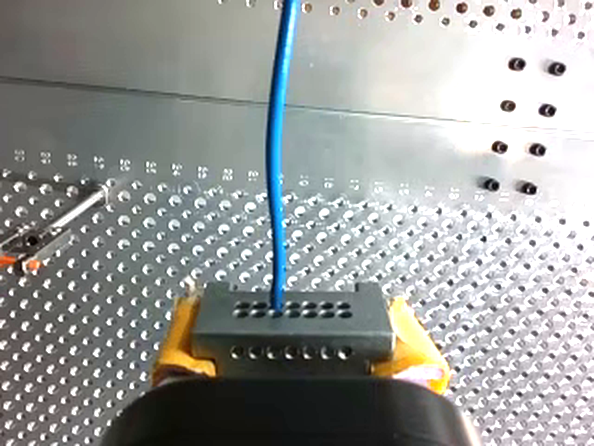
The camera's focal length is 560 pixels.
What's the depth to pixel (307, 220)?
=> About 0.45 m.
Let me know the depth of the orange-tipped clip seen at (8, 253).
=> About 0.29 m.
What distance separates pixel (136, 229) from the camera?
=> About 0.45 m.
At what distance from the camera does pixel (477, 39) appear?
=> About 0.42 m.
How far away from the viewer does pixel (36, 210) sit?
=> About 0.44 m.
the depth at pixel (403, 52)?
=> About 0.42 m.
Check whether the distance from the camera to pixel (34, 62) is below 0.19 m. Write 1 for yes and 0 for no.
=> 0
